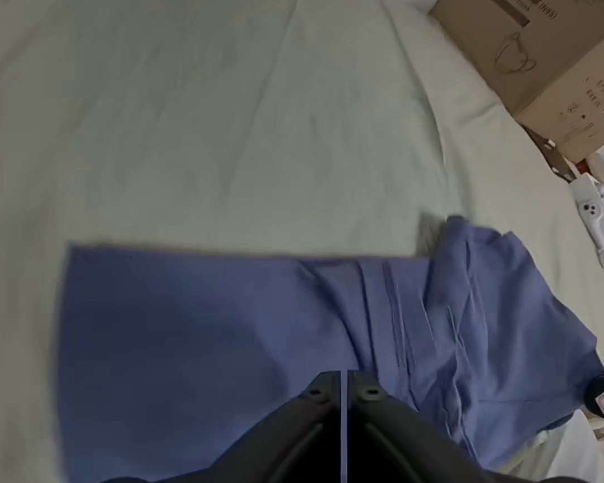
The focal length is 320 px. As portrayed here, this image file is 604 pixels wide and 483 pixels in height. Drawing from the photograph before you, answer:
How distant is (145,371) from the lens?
0.456 feet

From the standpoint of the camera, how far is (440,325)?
0.209 metres

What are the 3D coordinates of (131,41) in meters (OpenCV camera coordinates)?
(-0.176, -0.195, 0.250)

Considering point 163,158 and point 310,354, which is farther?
point 163,158

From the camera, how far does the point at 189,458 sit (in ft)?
0.415

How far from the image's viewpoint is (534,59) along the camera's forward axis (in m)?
0.577

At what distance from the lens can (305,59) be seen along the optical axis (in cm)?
34.0

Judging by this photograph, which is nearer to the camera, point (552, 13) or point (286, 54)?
point (286, 54)

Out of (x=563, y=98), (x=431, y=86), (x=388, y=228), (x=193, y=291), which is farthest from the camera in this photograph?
(x=563, y=98)

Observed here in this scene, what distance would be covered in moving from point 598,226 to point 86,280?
918mm

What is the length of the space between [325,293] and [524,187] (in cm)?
45.7

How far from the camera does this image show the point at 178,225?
188 millimetres

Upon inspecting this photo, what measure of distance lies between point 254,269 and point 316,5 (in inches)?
19.93

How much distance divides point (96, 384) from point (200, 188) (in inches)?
5.31

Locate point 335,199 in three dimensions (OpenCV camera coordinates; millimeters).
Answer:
(26, -33, 249)

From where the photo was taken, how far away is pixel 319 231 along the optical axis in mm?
228

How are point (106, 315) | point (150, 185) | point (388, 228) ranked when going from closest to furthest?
point (106, 315)
point (150, 185)
point (388, 228)

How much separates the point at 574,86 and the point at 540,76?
99 millimetres

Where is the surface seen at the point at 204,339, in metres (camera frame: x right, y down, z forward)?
(-0.052, 0.051, 0.159)

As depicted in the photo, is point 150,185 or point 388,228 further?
point 388,228

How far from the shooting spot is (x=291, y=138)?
0.865ft

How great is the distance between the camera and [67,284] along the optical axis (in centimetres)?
14.0

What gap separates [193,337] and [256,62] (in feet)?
0.910
